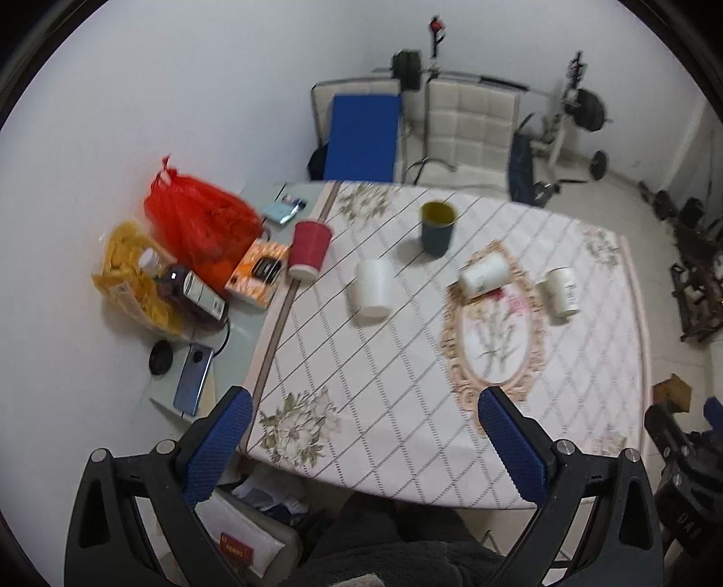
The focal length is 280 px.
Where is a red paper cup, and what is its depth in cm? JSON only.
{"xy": [312, 237], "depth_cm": 56.4}
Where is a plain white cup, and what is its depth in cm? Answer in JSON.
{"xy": [373, 284], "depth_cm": 49.4}
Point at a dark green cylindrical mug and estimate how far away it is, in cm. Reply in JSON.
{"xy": [438, 215], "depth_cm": 51.8}
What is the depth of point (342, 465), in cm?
41.8
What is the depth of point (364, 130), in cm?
100.3
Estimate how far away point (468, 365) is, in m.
0.467
